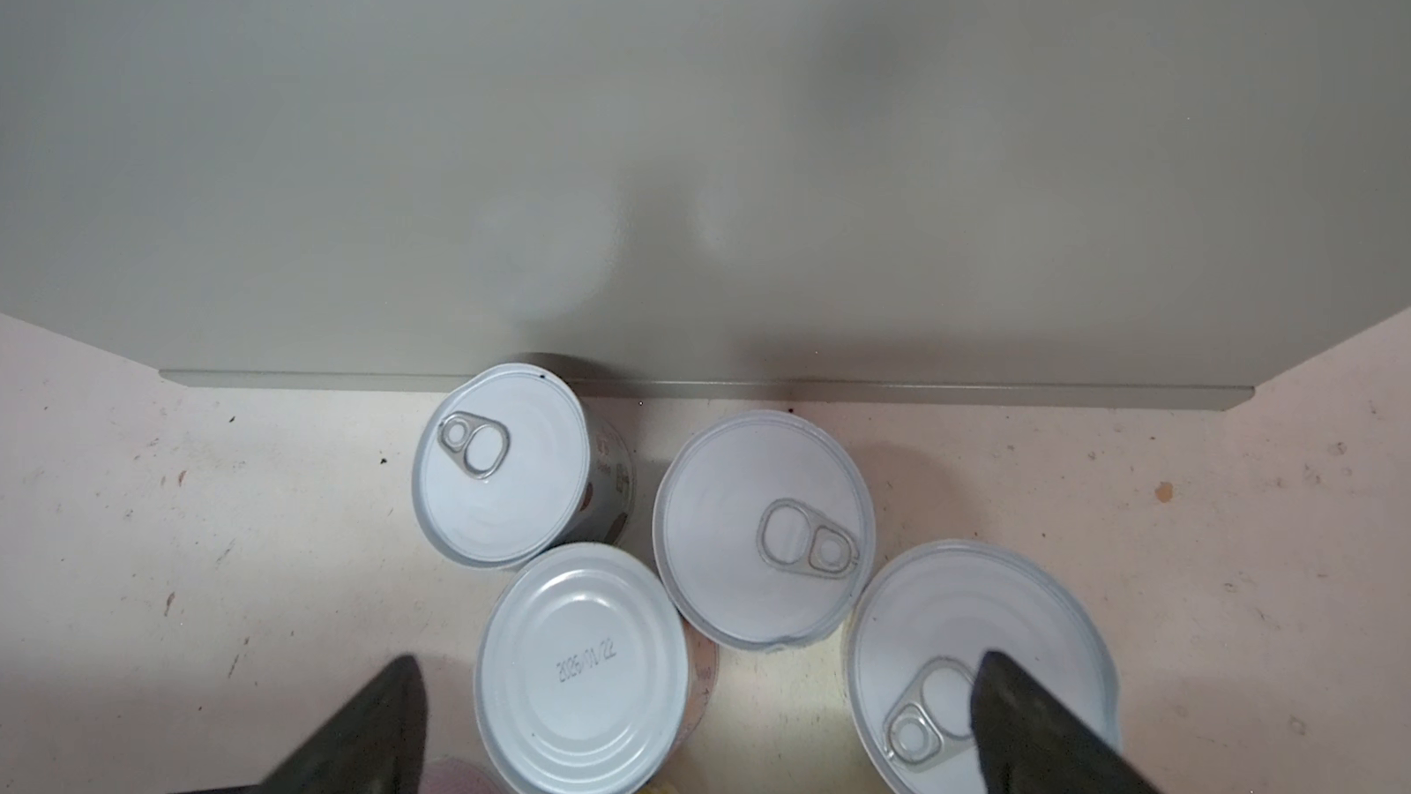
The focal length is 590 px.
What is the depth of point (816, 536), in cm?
19.9
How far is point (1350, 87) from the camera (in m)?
0.102
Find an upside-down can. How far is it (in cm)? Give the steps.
Pixel: (583, 677)
Edges: (481, 645), (684, 712)
Span in the image = sqrt((684 - 481)**2 + (712 - 645)**2) = 214 px
Physical span ~ 7.4 cm
Depth = focal length * physical span / span in the image = 590 * 7.4 / 214 = 20.4 cm
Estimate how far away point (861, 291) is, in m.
0.183
